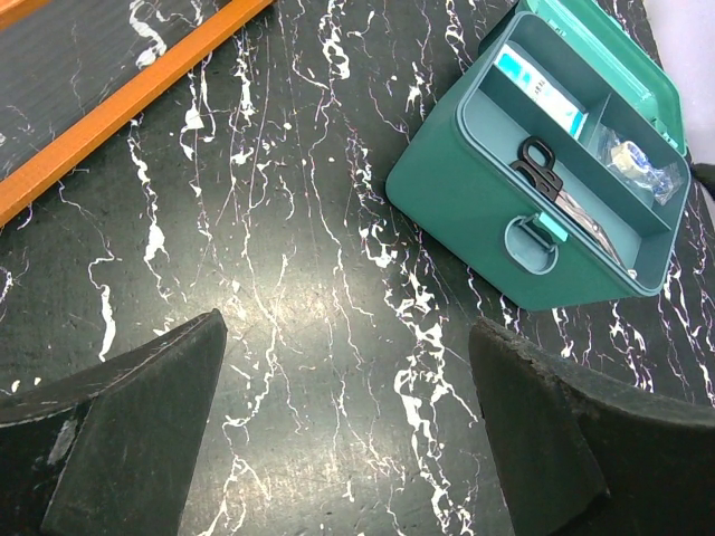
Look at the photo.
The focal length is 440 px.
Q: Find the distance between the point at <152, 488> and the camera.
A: Roughly 9.7 cm.
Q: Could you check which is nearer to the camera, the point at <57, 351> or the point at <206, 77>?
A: The point at <57, 351>.
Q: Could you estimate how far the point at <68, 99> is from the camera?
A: Roughly 32.5 cm.
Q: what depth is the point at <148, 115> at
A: Roughly 34.6 cm.
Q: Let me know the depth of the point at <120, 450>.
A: Roughly 8.3 cm.
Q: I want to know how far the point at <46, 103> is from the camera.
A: Roughly 31.9 cm.
